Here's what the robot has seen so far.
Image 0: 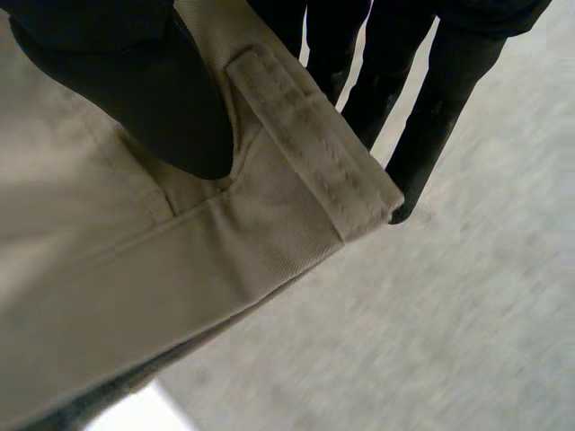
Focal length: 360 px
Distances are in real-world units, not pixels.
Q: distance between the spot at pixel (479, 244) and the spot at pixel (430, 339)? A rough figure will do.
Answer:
7 inches
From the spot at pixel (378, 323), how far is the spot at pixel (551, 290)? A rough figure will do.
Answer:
11 inches
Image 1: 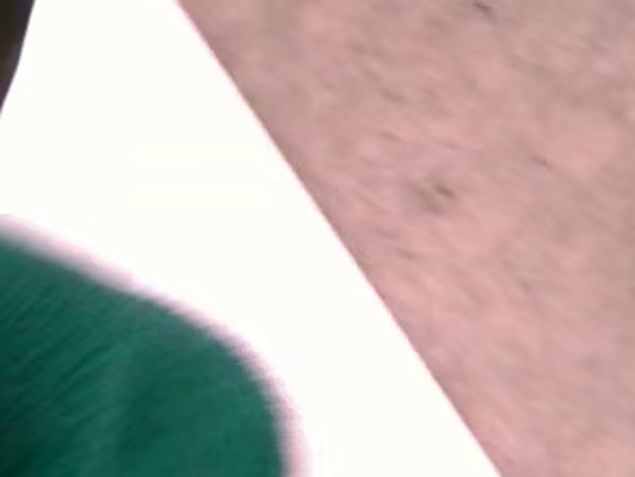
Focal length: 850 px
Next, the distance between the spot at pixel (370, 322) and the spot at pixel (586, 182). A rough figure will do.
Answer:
6 inches
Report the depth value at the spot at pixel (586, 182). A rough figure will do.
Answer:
20 inches
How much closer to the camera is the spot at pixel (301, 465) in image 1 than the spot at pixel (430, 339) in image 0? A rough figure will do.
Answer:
9 inches
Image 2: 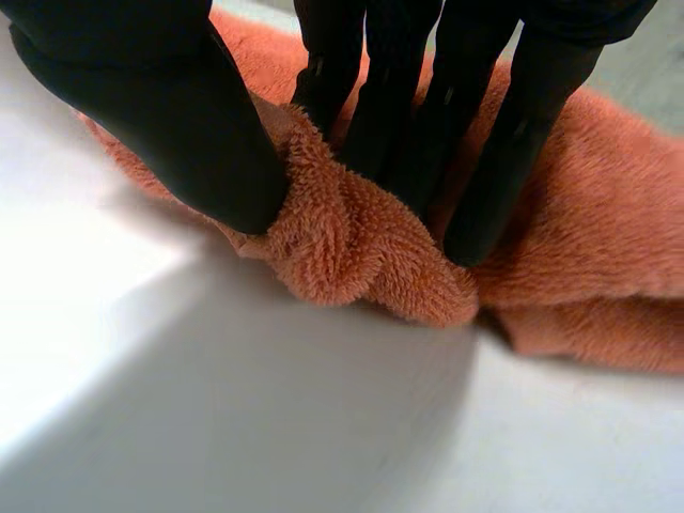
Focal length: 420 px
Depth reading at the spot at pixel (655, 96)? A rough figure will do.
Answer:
21 inches
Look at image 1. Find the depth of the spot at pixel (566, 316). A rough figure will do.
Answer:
20 inches
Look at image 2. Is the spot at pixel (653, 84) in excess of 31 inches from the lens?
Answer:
no
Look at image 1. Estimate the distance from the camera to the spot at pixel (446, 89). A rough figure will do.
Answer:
21 inches
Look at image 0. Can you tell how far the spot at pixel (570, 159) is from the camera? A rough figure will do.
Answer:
24 inches
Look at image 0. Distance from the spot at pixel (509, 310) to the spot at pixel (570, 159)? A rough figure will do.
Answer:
11 inches
